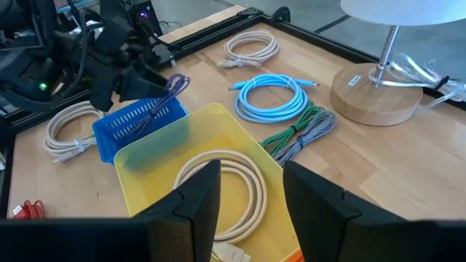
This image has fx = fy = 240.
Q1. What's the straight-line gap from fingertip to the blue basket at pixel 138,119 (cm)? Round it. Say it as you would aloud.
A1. Forty-two centimetres

